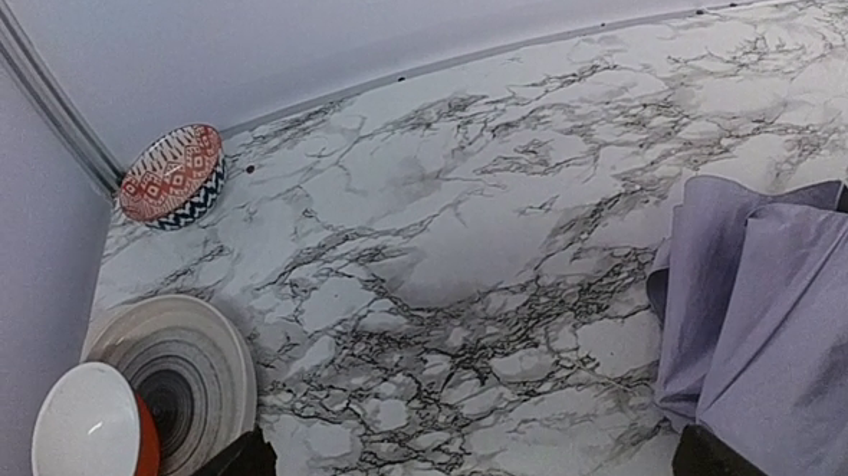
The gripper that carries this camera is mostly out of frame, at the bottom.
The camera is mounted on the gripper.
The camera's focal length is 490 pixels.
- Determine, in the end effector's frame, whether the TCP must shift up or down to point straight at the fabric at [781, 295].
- Shift down.
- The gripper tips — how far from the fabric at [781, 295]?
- I estimate 213 mm.
